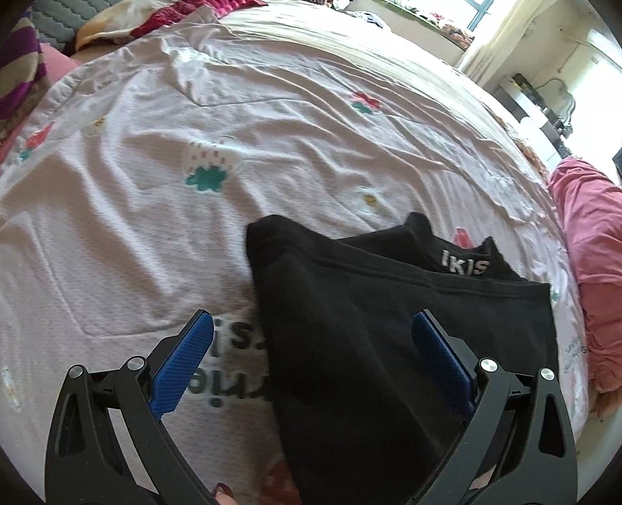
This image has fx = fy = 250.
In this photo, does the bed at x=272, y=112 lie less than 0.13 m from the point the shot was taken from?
No.
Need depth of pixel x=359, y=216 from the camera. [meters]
0.218 m.
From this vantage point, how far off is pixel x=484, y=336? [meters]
0.179 m.
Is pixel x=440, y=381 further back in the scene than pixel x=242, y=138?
No.
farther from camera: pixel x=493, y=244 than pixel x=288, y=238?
Yes.
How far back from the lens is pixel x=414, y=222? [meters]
0.210 m.
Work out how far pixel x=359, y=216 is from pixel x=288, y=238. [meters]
0.097 m.
